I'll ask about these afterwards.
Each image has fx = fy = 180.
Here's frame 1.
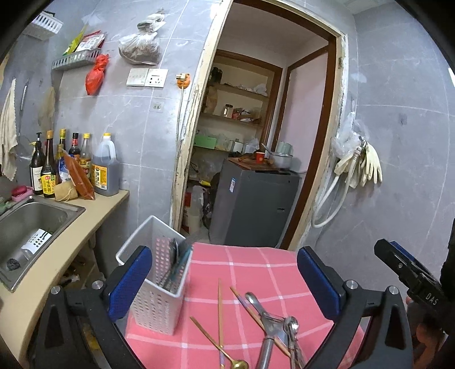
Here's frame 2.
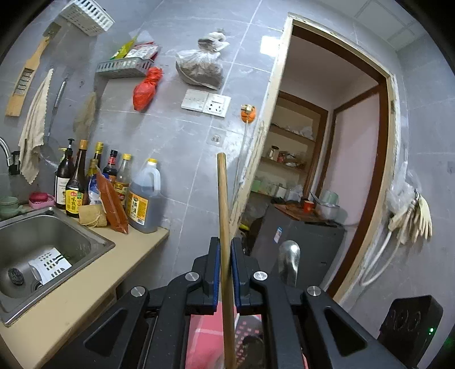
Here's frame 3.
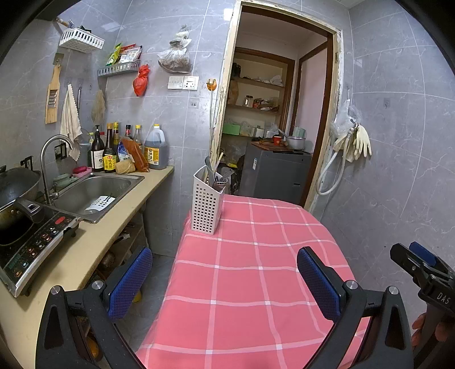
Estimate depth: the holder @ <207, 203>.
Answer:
46.0 cm
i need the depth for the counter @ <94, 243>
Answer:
35.2 cm
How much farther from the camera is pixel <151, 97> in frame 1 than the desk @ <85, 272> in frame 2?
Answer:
31.4 cm
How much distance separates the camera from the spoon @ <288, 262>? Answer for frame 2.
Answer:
15.4 cm
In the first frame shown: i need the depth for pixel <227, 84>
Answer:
168.7 cm
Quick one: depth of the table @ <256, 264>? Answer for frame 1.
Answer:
42.8 cm
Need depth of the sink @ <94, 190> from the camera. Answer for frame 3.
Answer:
73.7 cm
